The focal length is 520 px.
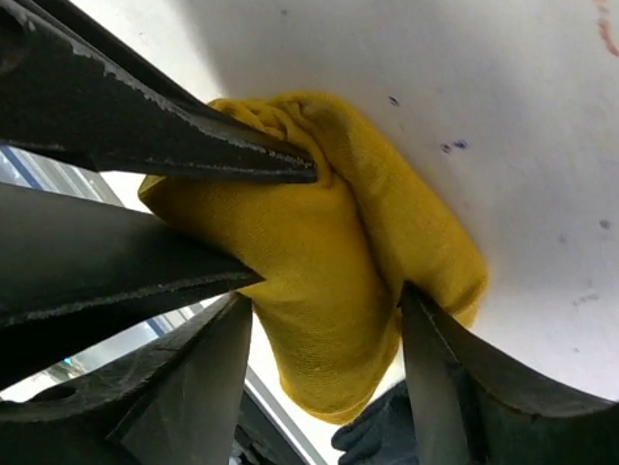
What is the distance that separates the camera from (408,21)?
0.095 meters

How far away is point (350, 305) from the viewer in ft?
0.420

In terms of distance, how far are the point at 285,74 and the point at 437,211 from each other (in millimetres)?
49

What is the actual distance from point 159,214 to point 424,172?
0.202ft

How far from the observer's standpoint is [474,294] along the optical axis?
124 mm

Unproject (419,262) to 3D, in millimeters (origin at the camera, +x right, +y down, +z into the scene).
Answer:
(27, 7, 122)

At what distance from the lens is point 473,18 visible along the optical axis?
0.087 metres

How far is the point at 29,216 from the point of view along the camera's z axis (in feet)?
0.337

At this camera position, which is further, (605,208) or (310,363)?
(310,363)

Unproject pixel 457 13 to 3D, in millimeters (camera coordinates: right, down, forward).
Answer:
(26, -38, 88)

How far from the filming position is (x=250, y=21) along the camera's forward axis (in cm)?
12.0

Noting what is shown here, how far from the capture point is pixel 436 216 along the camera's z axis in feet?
0.382

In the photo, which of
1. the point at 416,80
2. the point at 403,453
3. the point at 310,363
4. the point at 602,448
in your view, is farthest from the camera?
the point at 403,453

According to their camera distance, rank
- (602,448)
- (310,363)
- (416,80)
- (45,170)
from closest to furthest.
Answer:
(602,448) < (416,80) < (310,363) < (45,170)

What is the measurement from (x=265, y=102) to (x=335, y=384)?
0.076m

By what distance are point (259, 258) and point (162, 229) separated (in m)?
0.024

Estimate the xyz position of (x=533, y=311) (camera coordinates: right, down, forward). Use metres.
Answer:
(0.055, 0.019, 0.122)

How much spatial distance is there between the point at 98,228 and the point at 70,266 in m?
0.021

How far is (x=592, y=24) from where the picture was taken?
0.248 feet

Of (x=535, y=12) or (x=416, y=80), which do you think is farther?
(x=416, y=80)

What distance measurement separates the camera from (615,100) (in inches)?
3.15

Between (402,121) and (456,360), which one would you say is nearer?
(456,360)

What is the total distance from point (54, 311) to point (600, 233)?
0.321 feet
